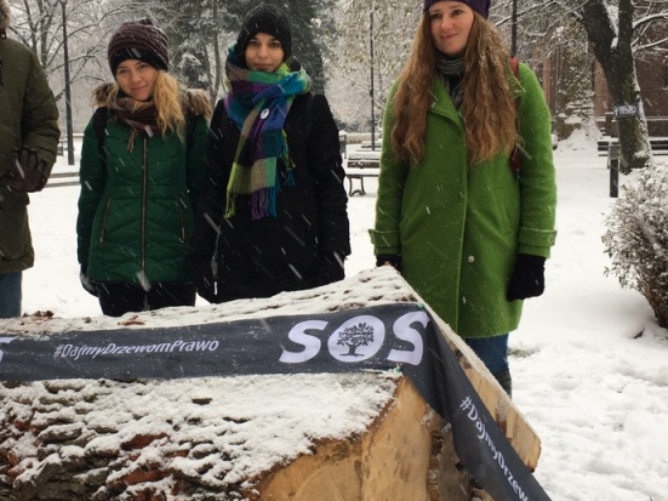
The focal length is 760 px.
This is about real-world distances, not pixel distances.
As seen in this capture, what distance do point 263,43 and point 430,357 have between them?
164 cm

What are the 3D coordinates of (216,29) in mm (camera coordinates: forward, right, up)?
(27793, -4350, 8129)

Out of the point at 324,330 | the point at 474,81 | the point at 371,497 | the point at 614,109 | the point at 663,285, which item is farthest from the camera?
the point at 614,109

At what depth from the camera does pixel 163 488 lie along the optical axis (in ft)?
6.69

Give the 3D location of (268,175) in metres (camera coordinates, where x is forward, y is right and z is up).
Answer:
(3.20, -0.28, 0.32)

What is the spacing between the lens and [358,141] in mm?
43312

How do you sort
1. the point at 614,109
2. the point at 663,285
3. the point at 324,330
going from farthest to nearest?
the point at 614,109, the point at 663,285, the point at 324,330

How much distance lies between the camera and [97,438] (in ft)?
7.22

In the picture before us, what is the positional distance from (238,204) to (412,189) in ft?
2.50

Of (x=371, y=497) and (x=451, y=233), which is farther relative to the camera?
(x=451, y=233)

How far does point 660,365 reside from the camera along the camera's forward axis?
491 cm

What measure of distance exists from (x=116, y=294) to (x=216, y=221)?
62 centimetres

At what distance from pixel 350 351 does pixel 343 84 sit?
53.8 m

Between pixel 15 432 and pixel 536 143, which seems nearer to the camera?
pixel 15 432

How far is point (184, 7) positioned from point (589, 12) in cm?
1723

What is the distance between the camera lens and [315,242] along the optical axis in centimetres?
334

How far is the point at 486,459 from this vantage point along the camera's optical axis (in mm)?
2163

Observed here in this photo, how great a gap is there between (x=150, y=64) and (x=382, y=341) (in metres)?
1.94

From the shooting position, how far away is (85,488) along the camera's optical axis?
2.16m

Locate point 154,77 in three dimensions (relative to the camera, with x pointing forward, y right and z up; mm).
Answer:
(3432, -824, 795)

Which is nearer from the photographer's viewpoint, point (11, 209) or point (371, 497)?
point (371, 497)

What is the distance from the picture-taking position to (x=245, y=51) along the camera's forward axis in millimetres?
3222

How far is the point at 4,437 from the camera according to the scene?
2345 millimetres
